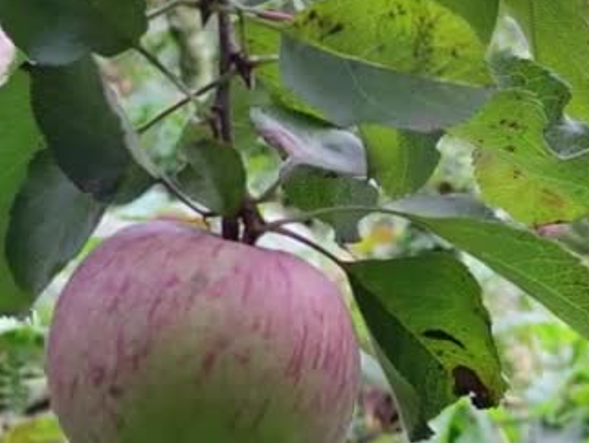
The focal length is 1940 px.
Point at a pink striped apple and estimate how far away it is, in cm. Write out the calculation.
Position in the image: (204, 368)
Endpoints: (57, 306), (347, 427)
Apparent size = sqrt((347 - 57)**2 + (427 - 306)**2) = 314 px
Real size ~ 7.8 cm
Depth = focal length * real size / apparent size = 1940 * 7.8 / 314 = 48.2 cm
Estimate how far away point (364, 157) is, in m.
0.514
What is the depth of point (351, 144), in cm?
52.0
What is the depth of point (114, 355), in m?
0.476
